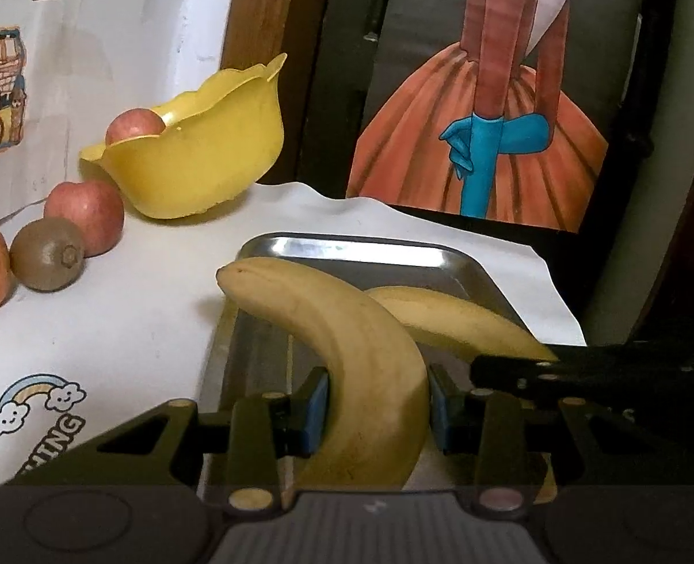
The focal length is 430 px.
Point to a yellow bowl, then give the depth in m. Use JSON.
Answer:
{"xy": [200, 149], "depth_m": 0.314}

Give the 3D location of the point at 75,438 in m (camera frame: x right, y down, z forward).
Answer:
(-0.127, 0.073, 0.160)

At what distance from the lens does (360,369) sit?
0.140 m

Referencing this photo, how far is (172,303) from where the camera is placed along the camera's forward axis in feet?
0.897

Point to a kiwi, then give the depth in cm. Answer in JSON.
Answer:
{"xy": [48, 256], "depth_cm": 23.3}

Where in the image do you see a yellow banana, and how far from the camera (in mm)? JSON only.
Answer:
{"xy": [350, 356], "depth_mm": 145}

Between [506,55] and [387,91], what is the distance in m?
0.255

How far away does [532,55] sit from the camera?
71.2 cm

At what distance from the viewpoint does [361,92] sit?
2.338 feet

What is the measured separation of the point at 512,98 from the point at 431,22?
0.227 meters

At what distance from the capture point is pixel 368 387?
0.437ft

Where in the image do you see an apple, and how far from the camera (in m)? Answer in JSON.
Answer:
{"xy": [134, 125], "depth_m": 0.348}

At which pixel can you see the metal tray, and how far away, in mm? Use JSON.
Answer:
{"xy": [362, 250], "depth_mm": 373}

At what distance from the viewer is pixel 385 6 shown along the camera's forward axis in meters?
0.637

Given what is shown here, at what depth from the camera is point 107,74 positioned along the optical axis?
354 mm

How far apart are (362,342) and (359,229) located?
30.3 cm

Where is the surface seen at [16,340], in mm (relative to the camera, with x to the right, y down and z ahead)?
(-201, 36, 200)

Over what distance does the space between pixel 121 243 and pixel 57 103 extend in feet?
0.483

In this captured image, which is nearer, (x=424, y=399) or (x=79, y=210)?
(x=424, y=399)

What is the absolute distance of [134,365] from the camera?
0.702 ft

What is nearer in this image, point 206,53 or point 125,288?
point 125,288

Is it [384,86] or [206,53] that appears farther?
[384,86]
